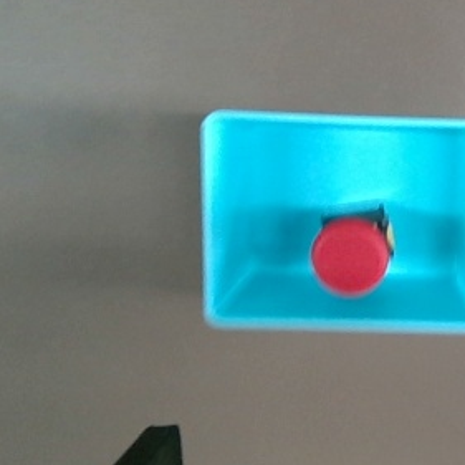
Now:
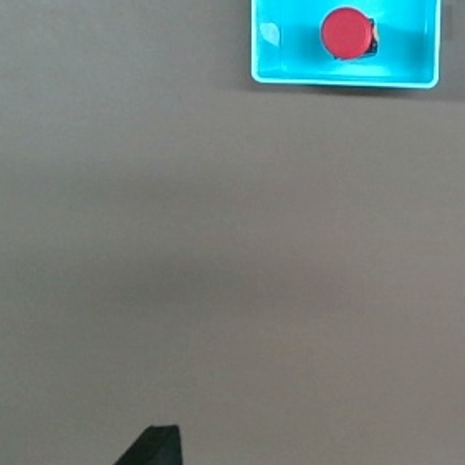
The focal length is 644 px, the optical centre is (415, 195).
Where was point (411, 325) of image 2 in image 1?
out of view
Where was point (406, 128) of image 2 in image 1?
[429, 343]
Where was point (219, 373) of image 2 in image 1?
out of view
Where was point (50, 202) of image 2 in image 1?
out of view
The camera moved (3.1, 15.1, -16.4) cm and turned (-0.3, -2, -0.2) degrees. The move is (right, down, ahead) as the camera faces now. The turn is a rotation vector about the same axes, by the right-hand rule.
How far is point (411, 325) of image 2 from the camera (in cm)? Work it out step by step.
In image 1: out of view, so can't triangulate
Depth: about 59.7 cm
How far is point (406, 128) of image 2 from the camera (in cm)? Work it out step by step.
In image 1: (429, 343)
Lens distortion: small
Without the rotation = (429, 343) rotated by (0.3, 2, 0.2) degrees = (451, 340)
Disparity in y = 340 - 128 = 212 px
Pixels from centre = 340 - 195 = 145 px
Depth = (focal length * move down - pixels from centre * move ahead) / disparity = (644 * 15.1 - 145 * (-16.4)) / 212 = (9724.4 - (-2378)) / 212 = 12102.4 / 212 = 57.1 cm
